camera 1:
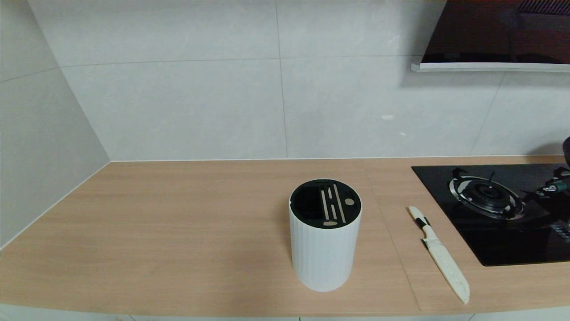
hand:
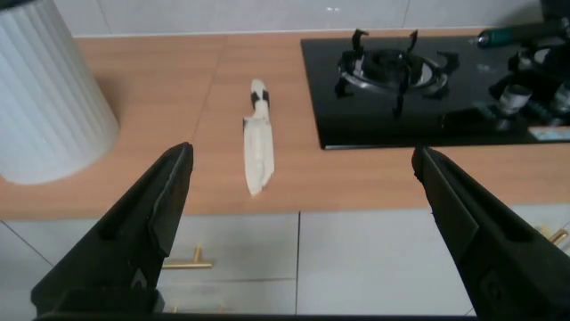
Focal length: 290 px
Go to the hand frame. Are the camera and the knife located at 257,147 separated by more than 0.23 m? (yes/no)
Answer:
Yes
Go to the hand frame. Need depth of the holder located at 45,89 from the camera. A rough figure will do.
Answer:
Around 0.32 m
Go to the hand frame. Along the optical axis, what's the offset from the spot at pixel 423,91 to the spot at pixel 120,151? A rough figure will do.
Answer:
Around -0.08 m
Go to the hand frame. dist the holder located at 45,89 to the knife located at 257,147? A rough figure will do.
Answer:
Around 0.25 m
